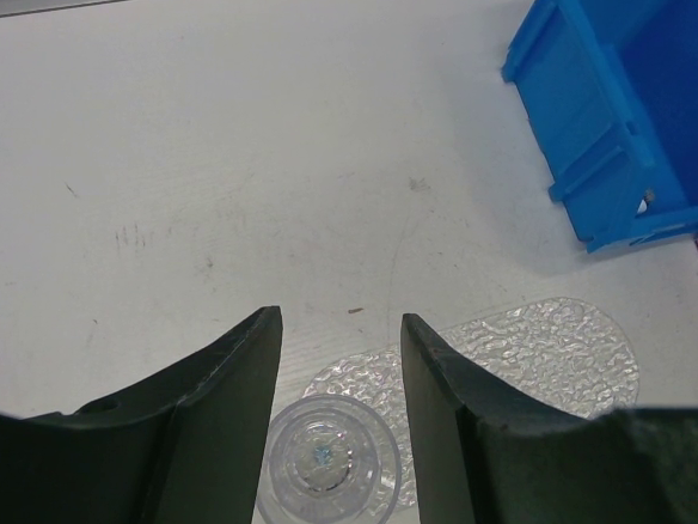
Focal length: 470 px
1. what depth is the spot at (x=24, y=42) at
42.9 centimetres
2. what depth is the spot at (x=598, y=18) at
44.7 centimetres
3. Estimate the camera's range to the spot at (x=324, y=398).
35.8 centimetres
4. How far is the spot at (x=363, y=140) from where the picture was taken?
43.2 centimetres
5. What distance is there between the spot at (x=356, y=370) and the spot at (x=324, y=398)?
3.3 centimetres
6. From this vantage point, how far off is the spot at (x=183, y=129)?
41.7 centimetres
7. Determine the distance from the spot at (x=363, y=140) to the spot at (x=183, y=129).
16.1 centimetres
